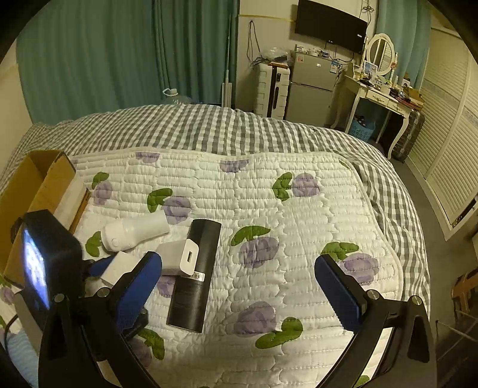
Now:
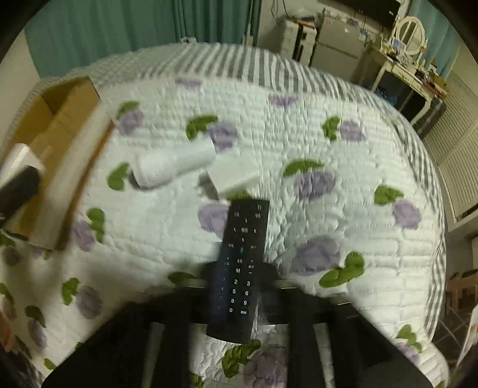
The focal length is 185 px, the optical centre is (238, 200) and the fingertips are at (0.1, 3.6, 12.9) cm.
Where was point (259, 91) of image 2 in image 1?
[211, 158]
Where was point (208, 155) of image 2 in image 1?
[162, 228]
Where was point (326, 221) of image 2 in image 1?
[267, 287]
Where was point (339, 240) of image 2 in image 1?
[276, 307]
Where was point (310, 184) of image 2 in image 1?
[254, 251]
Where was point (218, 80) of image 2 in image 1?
[173, 152]
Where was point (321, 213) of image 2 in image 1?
[262, 280]
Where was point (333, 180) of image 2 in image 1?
[277, 246]
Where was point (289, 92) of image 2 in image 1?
[243, 152]
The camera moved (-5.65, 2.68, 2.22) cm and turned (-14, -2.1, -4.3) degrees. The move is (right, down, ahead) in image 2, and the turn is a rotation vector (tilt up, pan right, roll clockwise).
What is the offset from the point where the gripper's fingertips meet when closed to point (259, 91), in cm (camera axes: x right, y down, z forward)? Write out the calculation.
Match in image 1: (211, 158)
Lens distortion: too large to triangulate
Depth by eye ≈ 23.8 cm
Right of the camera ≈ 3.1 cm
Down from the camera ≈ -16.2 cm
Offset = (right, down, depth) − fingertips = (3.1, -16.2, 23.8) − (0.1, 3.6, 12.9) = (3.0, -19.8, 10.9) cm
Would the fingertips close on that exact spot? no
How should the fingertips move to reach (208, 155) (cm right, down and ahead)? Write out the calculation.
Match in image 1: (162, 228)
Lens distortion: too large to triangulate
Depth by eye ≈ 21.3 cm
Right of the camera ≈ -3.6 cm
Down from the camera ≈ -5.3 cm
Offset = (right, down, depth) − fingertips = (-3.6, -5.3, 21.3) − (0.1, 3.6, 12.9) = (-3.7, -8.9, 8.4) cm
Would the fingertips close on that exact spot? no
